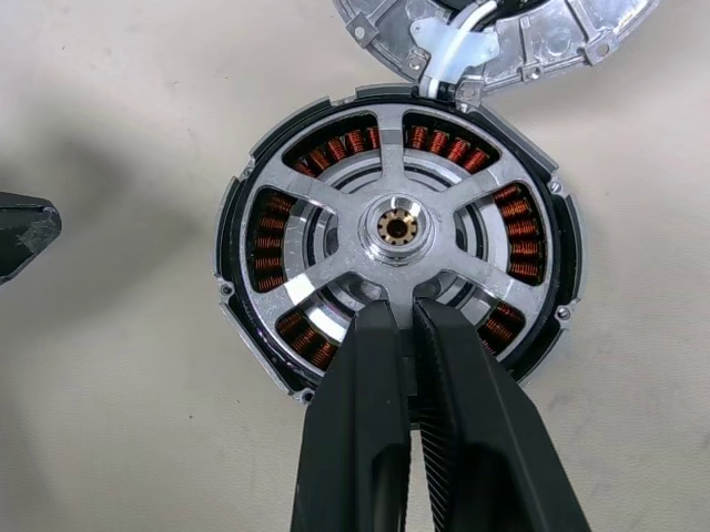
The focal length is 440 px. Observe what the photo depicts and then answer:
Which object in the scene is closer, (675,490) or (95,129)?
(675,490)

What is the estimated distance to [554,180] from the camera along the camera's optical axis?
0.11 meters

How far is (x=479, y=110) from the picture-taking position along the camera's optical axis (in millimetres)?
110

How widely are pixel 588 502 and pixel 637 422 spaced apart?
27mm

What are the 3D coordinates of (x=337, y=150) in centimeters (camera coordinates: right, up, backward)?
(-0.3, 3.1, -11.2)

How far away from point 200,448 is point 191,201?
8.1cm

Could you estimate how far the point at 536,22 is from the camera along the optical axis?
106mm

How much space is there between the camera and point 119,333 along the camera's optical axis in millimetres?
139

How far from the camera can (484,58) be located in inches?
4.33

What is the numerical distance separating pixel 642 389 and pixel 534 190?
7.2cm

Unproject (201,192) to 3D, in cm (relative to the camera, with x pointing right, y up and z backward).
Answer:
(-5.2, 2.8, -15.0)

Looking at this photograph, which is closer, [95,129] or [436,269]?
[436,269]

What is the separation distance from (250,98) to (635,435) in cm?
16.7

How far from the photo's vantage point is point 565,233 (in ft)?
0.34

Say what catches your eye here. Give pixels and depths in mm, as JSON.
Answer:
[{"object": "motor housing", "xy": [230, 290], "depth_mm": 105}, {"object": "spoked rotor", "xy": [395, 227], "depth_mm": 100}, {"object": "lid", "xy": [531, 43], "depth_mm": 109}]

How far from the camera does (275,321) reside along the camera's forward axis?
0.10 m

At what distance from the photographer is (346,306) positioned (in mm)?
102
